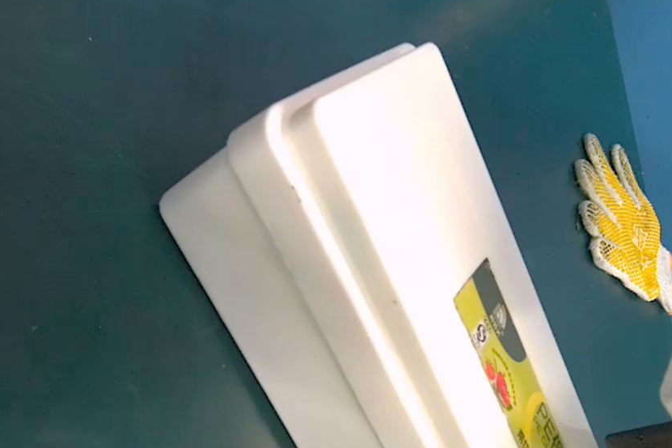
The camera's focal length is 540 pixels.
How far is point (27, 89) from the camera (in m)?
0.179
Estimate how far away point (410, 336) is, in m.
0.169
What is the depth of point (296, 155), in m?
0.157
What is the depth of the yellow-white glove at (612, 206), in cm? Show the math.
Real size ≈ 16.6 cm
Opposite edges: (586, 136), (648, 300)
Apparent size = sqrt((648 - 586)^2 + (300 - 136)^2) = 175 px
Distance = focal length * real size / apparent size = 540 * 16.6 / 175 = 51.2 cm
